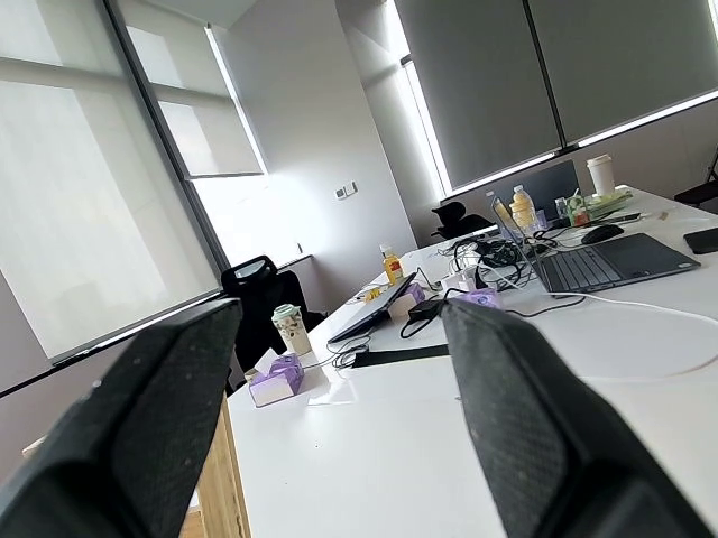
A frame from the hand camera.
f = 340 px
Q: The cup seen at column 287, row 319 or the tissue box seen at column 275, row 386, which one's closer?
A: tissue box
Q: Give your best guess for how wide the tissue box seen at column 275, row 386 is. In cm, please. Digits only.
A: 7.7
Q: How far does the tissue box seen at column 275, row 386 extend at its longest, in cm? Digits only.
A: 12.7
